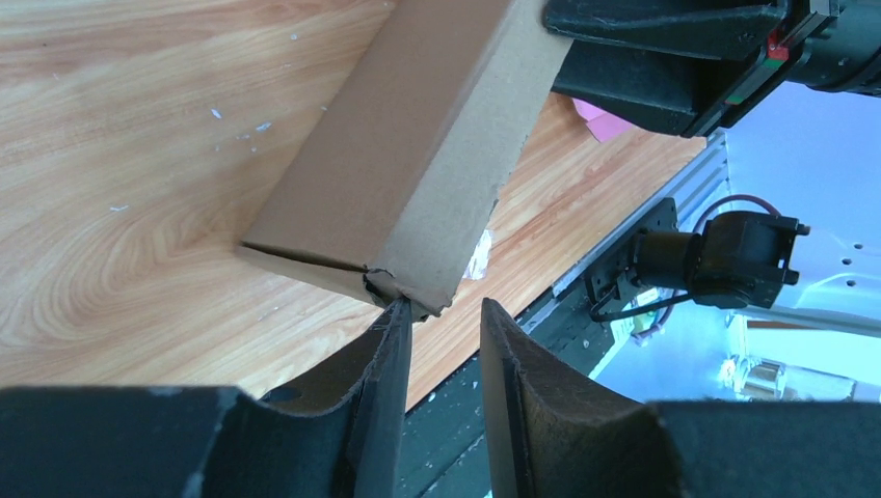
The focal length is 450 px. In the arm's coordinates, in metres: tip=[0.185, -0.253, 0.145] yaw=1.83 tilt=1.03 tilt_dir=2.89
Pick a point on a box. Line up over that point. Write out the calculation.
Box: at (368, 227)
Spot straight below the gripper: (438, 304)
Gap right in the picture ≈ -0.014 m
Gap up in the picture ≈ 0.025 m
Picture right, in the arm's axes = (cos(yaw), sin(yaw)) = (cos(1.83), sin(1.83)) = (-0.256, 0.967)
Picture up, in the arm's axes = (-sin(yaw), cos(yaw)) = (-0.967, -0.256)
Move = gap right * picture right + gap up * picture up = -0.014 * (-0.256, 0.967) + 0.025 * (-0.967, -0.256) = (-0.021, -0.020) m
New position = tip + move = (0.185, -0.253) + (-0.021, -0.020) = (0.164, -0.273) m
Length of the move = sqrt((-0.021)^2 + (-0.020)^2) = 0.029 m
Already lined up (within 0.02 m)? 0.029 >= 0.02, so no
